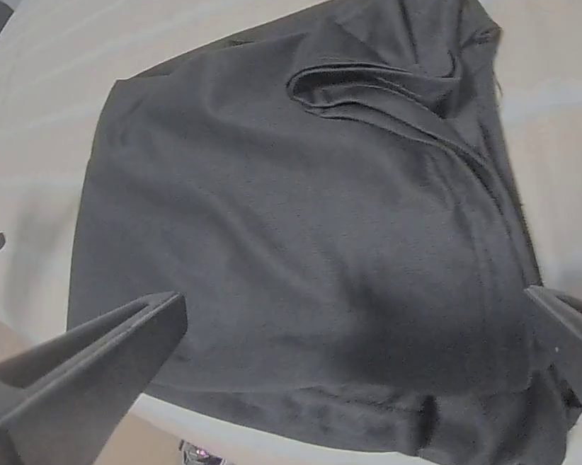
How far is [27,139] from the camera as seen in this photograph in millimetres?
414

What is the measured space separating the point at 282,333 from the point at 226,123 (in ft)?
0.404

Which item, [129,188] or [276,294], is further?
[129,188]

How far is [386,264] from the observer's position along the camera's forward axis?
15.6 centimetres

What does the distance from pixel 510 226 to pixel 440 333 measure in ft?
0.172

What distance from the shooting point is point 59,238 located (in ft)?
1.027

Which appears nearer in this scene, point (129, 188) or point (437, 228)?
point (437, 228)

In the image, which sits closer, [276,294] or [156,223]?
[276,294]

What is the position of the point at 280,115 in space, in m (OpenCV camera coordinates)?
(-0.007, -0.064, 0.196)

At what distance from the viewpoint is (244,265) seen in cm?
19.1

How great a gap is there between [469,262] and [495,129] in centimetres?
6.3

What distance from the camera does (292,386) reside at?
167mm

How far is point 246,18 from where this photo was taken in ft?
0.818

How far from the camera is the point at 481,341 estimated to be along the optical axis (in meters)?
0.132

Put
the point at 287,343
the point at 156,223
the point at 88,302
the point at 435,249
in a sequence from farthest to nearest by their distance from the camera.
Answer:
1. the point at 88,302
2. the point at 156,223
3. the point at 287,343
4. the point at 435,249

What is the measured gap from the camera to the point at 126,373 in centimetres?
7.9

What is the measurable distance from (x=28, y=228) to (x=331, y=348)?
348 mm

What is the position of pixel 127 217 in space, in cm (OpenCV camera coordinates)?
(-11.1, -0.6, 24.9)

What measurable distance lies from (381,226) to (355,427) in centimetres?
8.6

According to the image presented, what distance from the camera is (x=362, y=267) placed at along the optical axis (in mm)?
160

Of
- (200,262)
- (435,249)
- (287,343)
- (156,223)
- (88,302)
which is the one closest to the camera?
(435,249)

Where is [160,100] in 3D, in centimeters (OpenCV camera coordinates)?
(-9.8, -9.1, 25.3)

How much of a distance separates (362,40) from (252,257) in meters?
0.129
